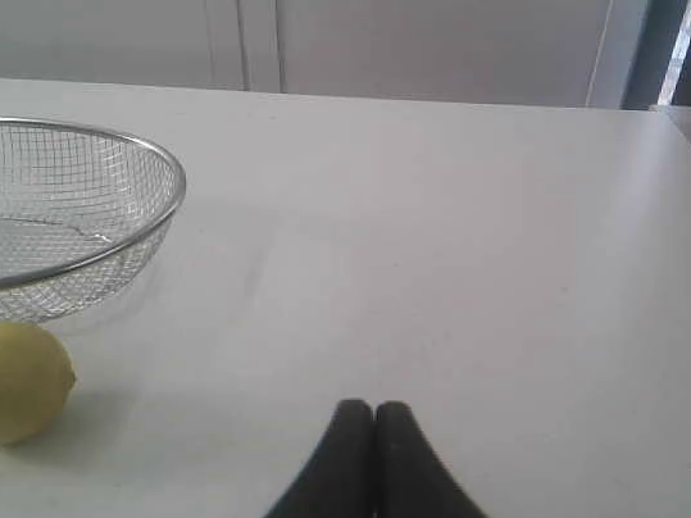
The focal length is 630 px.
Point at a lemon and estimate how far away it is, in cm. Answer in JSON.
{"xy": [9, 381], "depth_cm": 28.6}
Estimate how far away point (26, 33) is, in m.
1.07
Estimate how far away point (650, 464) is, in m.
0.32
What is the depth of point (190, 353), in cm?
37.0
